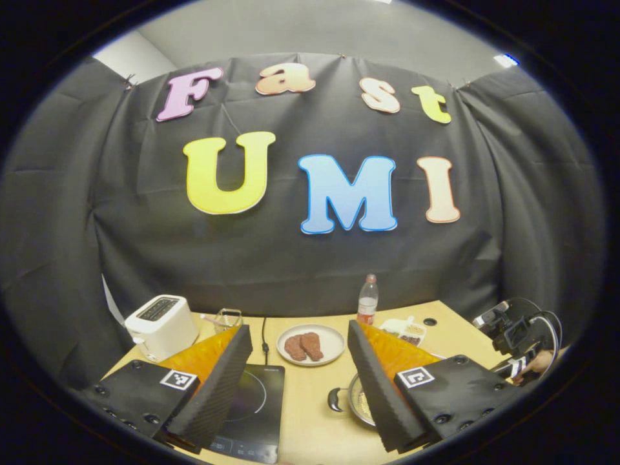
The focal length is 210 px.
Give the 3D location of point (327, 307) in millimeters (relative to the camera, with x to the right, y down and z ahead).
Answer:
(72, 328, 745)

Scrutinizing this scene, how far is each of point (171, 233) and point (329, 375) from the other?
2.409 ft

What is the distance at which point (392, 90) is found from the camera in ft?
2.067

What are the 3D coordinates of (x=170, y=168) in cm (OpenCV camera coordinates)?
(-50.5, -27.2, 59.6)

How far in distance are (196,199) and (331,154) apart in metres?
0.503

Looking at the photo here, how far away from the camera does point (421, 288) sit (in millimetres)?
750

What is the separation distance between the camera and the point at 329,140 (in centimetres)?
65.3

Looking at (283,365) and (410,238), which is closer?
(283,365)

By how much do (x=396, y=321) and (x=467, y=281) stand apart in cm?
48.4

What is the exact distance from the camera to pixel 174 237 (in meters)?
0.632

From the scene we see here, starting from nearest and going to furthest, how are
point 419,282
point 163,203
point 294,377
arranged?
point 294,377 < point 163,203 < point 419,282

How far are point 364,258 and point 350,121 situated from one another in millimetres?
567

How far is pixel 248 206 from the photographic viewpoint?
0.653 metres

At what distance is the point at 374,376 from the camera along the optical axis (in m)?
0.073

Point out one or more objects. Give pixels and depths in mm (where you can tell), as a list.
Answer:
- cooktop [253,413]
- glass [228,318]
- white toaster [161,326]: 374 mm
- pot [356,403]

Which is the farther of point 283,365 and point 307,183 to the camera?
point 307,183

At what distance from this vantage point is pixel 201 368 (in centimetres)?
7.2

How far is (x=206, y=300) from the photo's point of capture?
2.288 feet
